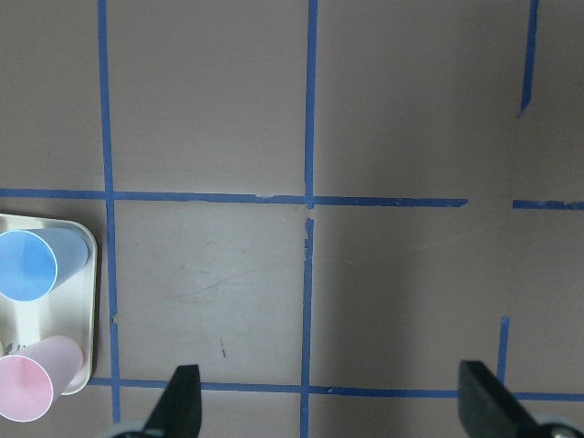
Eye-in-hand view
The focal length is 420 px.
The spot at (185,247) has a depth from the camera of 0.51 m.
The spot at (118,321) has a depth from the camera of 0.53 m.
The spot at (501,417) has a depth from the camera of 0.12 m.
The spot at (290,228) has a depth from the camera of 0.51 m.
The spot at (119,320) has a depth from the camera of 0.53 m.
The spot at (356,312) has a depth from the camera of 0.52 m.
The distance from the spot at (566,285) to the spot at (356,312) is 0.25 m.
